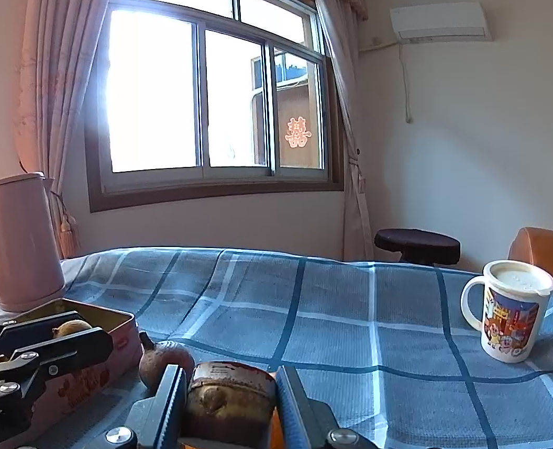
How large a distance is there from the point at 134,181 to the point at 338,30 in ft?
6.141

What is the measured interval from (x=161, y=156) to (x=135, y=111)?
0.262m

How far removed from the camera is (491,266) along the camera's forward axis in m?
0.326

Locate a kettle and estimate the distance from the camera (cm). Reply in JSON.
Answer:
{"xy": [14, 239], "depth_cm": 39.5}

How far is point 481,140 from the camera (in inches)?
77.06

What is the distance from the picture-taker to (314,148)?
2.406m

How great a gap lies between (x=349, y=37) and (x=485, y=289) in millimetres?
2549

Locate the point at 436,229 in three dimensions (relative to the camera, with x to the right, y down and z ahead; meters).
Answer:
(1.246, -0.012, 2.290)

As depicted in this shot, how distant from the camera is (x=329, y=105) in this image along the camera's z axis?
2.348 m

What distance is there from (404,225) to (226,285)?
2308 mm

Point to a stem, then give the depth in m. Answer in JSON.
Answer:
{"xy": [146, 340], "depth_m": 0.238}

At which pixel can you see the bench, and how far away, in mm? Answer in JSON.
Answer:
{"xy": [418, 242], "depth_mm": 1910}

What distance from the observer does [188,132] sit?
1.580 meters

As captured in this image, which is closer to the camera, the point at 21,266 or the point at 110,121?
the point at 21,266

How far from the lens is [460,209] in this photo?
2.143m

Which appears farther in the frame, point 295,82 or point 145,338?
point 295,82

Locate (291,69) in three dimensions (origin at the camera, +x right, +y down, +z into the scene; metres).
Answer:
(0.141, -1.129, 2.144)

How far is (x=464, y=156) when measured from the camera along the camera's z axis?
207.0 centimetres

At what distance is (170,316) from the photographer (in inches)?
15.24
